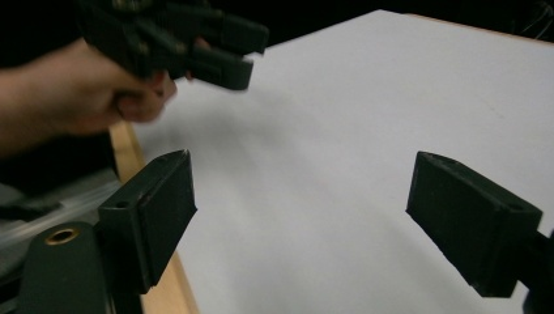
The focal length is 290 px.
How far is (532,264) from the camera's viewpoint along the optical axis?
6.5 cm

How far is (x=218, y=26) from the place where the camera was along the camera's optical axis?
0.793 feet

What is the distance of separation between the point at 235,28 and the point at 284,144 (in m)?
0.12

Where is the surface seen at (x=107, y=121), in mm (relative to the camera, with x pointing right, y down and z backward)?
(-149, -32, -249)

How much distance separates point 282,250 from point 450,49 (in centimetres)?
37.5

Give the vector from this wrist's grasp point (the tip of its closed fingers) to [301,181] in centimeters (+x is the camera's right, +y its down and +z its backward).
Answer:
(1.3, 1.5, -13.6)

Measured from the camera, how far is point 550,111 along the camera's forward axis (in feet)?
0.88

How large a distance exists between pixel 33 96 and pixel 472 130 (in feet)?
1.22

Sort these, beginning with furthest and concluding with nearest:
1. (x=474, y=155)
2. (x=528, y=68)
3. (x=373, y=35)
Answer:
(x=373, y=35) → (x=528, y=68) → (x=474, y=155)

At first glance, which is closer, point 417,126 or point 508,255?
point 508,255

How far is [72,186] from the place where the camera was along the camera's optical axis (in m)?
1.20

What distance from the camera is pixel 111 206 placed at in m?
0.07

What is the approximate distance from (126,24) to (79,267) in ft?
0.56

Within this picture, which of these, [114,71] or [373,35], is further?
[373,35]

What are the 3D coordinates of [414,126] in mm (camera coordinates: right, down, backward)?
(137, -30, -280)

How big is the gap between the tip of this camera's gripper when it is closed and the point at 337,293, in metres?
0.10

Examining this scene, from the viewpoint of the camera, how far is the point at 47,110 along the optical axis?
8.72 inches

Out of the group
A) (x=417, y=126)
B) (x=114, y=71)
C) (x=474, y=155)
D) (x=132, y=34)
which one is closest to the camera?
(x=132, y=34)

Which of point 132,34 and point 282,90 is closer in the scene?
point 132,34

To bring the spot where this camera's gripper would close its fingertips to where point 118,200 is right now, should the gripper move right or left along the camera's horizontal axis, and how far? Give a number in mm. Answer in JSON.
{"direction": "left", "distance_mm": 47}

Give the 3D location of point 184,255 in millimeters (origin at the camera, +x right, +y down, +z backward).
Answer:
(-68, 74, -211)

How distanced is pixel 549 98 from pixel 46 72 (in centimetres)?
45.0

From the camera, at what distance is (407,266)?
0.18 meters

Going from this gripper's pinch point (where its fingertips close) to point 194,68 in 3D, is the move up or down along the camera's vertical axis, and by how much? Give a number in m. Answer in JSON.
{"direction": "up", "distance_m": 0.065}

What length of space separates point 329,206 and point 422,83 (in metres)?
0.22

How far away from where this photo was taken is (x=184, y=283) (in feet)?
0.69

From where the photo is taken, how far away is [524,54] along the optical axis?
35.2cm
